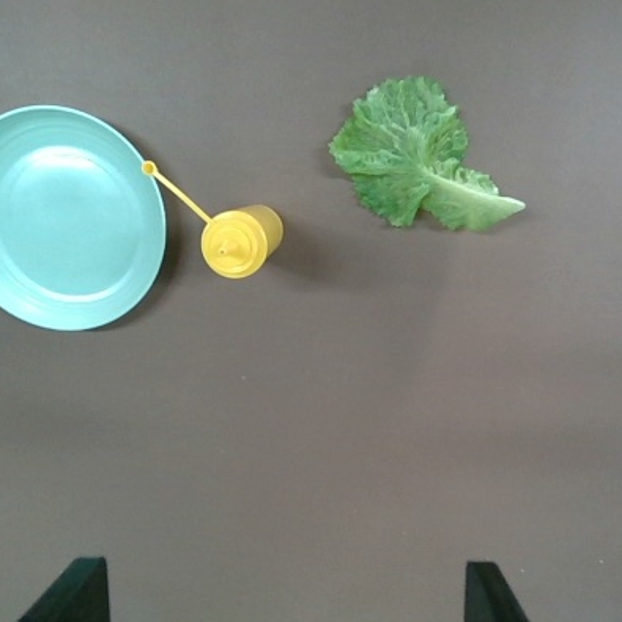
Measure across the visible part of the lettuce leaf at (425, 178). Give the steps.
Physical span ≈ 14.1 cm
Edge pixels: (367, 93), (459, 227)
Span in pixels = √((459 - 367)² + (227 - 93)²) = 163 px
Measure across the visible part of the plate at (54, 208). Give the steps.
Physical span ≈ 19.7 cm
Edge pixels: (56, 107), (56, 328)
Span in pixels = 328 - 107 = 221 px
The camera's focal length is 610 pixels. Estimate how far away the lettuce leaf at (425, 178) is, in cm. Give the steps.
Distance from the camera = focal length · physical span / span in pixels = 610 · 14.1 / 163 = 52.8 cm
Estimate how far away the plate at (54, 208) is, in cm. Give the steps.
Distance from the camera = focal length · physical span / span in pixels = 610 · 19.7 / 221 = 54.4 cm
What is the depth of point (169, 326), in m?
0.59
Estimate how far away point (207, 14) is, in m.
0.52
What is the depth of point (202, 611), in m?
0.68
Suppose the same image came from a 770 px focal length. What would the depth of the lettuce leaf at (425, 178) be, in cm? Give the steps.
Distance from the camera = focal length · physical span / span in pixels = 770 · 14.1 / 163 = 66.6 cm
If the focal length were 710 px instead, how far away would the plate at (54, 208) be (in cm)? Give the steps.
Distance from the camera = focal length · physical span / span in pixels = 710 · 19.7 / 221 = 63.3 cm
